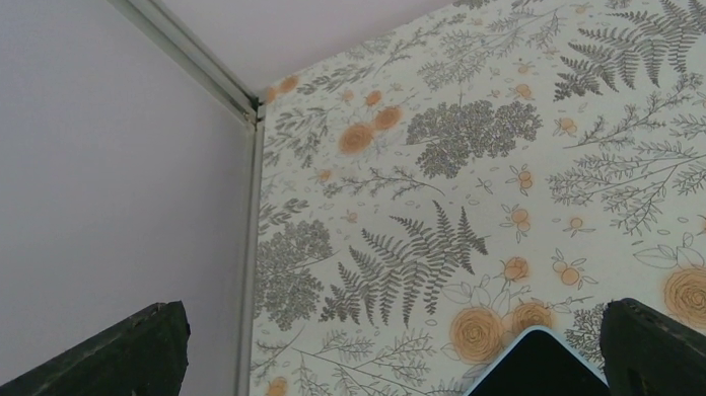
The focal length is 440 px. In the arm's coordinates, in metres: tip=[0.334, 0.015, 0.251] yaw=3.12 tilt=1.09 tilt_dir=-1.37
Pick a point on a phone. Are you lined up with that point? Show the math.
Phone: at (539, 377)
Where the gripper would land, going straight down: below the image
Error right in the image ≈ 0.003 m
Error up in the image ≈ 0.024 m
Image right, in the arm's axes = (cos(yaw), sin(yaw)) = (cos(3.12), sin(3.12)) = (-1.000, 0.022)
Image up, in the arm's axes = (-sin(yaw), cos(yaw)) = (-0.022, -1.000)
Move = error right × image right + error up × image up = 0.003 × (-1.000, 0.022) + 0.024 × (-0.022, -1.000) = (-0.004, -0.024) m
Goal = tip + move = (0.334, 0.015) + (-0.004, -0.024) = (0.330, -0.009) m
Distance to move = √((-0.004)² + (-0.024)²) = 0.024 m
Lined up (within 0.02 m)? 0.024 ≥ 0.02, so no
